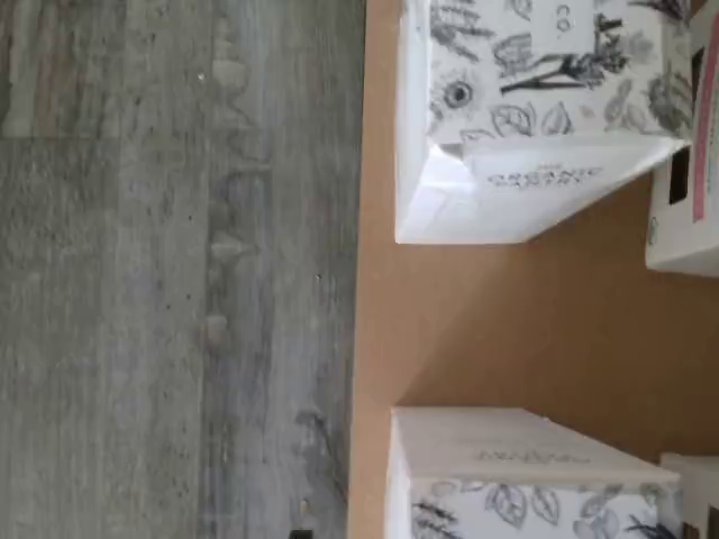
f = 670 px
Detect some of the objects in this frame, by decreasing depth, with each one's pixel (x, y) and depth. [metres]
1. white box: [683, 233], 0.301 m
2. white box: [454, 473], 0.161 m
3. white floral box: [513, 117], 0.160 m

